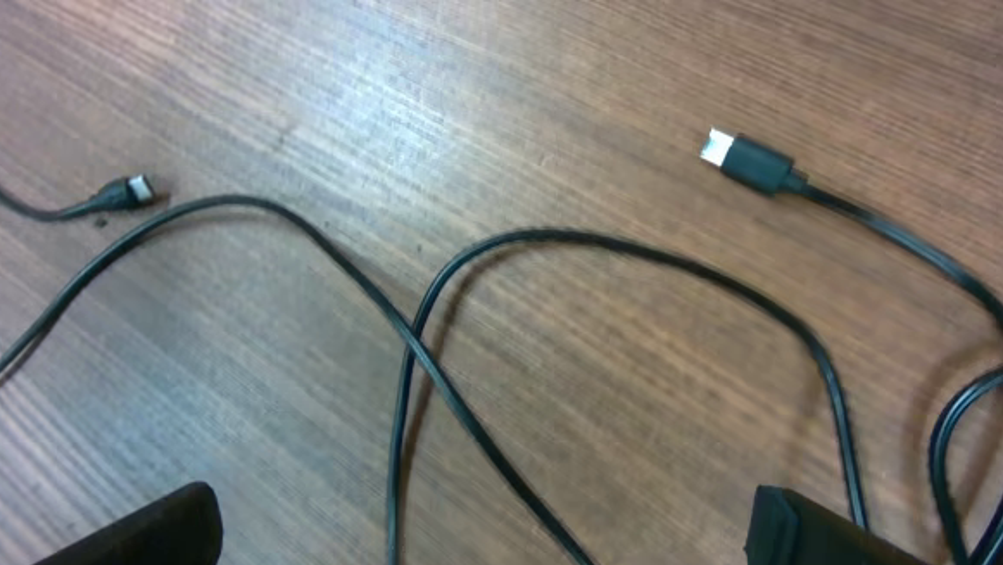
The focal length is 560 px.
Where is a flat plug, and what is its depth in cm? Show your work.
Pixel: (751, 159)
Edge pixels: (706, 140), (801, 188)
Span in the image = √((801 - 706)² + (188 - 140)²) = 106 px
Physical span ≈ 2.8 cm
Distance = focal length × physical span / span in the image = 560 × 2.8 / 106 = 14.8 cm
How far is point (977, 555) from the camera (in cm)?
13.1
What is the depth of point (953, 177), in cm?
13.9
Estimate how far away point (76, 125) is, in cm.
21.8
